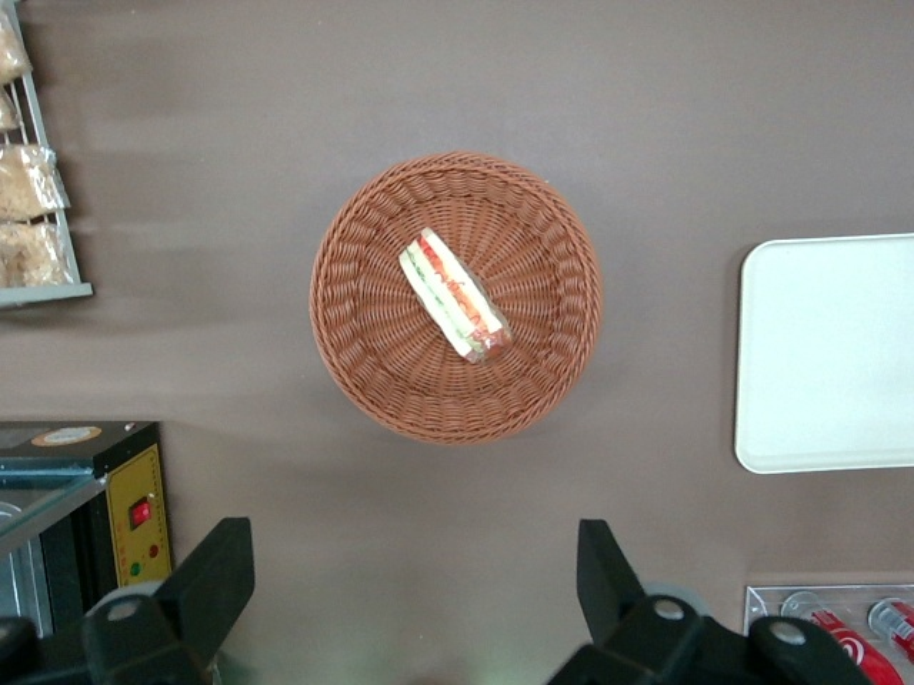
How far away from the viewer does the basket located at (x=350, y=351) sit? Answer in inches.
23.3 in
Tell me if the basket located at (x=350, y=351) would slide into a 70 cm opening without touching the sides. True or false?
true
